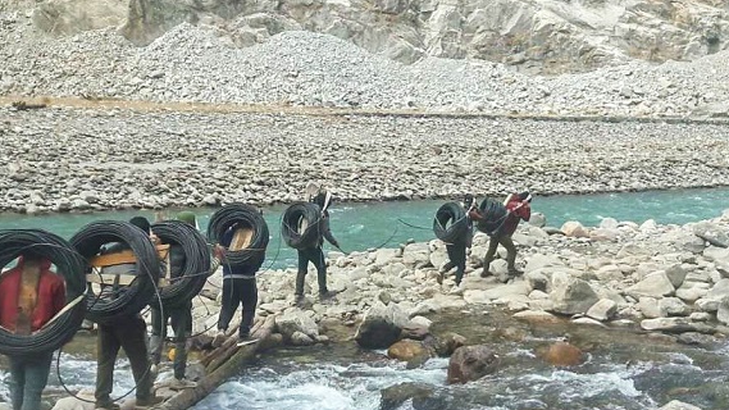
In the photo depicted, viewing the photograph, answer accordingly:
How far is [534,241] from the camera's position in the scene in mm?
15706

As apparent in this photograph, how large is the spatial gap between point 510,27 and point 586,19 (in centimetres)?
530

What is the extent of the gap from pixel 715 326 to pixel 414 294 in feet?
13.0

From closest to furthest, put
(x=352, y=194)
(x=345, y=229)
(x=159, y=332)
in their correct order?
(x=159, y=332)
(x=345, y=229)
(x=352, y=194)

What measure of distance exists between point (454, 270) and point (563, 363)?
14.4ft

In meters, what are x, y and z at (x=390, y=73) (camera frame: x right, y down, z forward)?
(1.39, -7.15, 47.01)

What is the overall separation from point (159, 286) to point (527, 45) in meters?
47.6

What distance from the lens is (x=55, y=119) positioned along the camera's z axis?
92.1 ft

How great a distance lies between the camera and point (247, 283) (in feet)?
30.0

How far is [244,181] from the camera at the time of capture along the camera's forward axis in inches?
950

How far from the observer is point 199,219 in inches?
818

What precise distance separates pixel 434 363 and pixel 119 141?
1922cm

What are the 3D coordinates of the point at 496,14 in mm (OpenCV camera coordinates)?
(7980, -11475, 52338)

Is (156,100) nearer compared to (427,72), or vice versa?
(156,100)

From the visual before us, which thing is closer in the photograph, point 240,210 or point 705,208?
point 240,210

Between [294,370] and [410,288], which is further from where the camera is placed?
[410,288]

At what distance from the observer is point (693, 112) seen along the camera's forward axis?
46.6m

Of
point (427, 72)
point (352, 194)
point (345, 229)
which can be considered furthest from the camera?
point (427, 72)

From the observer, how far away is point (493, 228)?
490 inches

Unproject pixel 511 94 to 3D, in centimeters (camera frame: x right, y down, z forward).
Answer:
(815, -610, 4761)

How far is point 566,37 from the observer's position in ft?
170

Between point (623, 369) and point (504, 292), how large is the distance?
3292mm

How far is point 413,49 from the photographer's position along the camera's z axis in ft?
163
